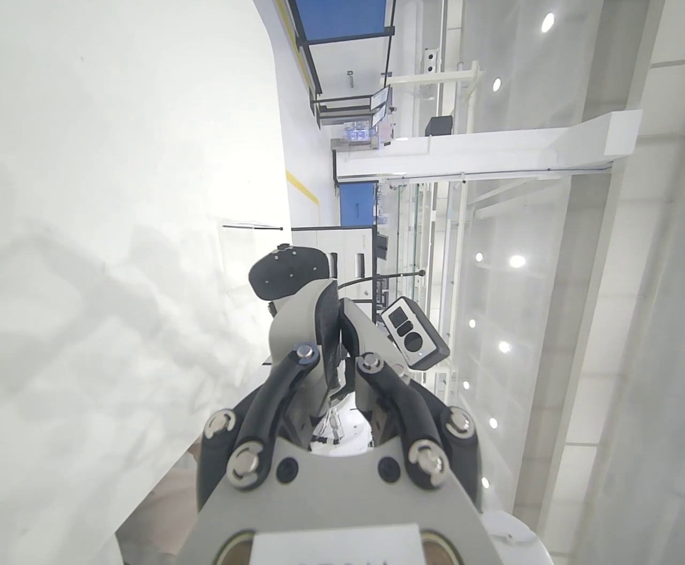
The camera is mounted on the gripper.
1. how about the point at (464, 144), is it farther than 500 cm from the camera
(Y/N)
N
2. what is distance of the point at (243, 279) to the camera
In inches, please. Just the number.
13
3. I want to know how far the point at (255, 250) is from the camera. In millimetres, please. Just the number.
376
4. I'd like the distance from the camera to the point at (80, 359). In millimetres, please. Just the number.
147
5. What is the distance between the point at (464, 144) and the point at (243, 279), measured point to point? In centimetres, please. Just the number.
403
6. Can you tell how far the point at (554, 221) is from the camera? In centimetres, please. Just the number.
294
